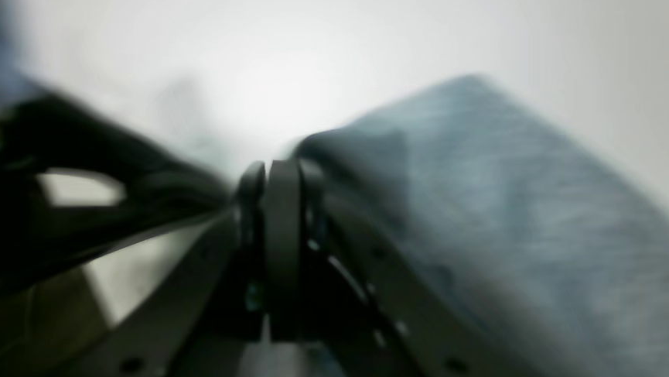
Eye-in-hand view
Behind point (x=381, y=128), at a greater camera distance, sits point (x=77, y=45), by 0.063 m.
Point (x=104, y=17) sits 0.196 m from the camera.
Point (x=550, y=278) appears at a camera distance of 0.123 m.
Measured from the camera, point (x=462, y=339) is 0.061 m away.
